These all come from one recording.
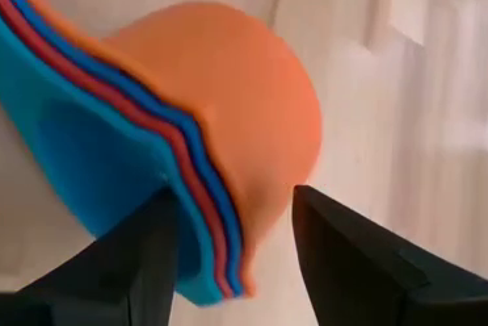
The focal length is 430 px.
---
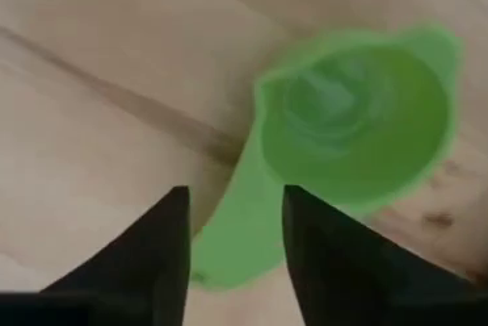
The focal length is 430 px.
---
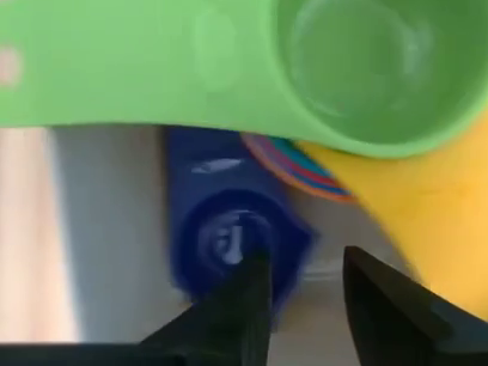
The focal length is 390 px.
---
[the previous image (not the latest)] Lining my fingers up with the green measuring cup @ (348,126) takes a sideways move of 0.044m to the right.
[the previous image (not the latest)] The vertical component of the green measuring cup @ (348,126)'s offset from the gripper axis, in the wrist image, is 0.002m up.
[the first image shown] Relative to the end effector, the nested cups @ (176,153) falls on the left.
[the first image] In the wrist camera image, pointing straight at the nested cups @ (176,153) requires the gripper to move up.
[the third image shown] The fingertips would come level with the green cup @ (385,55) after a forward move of 0.027m.
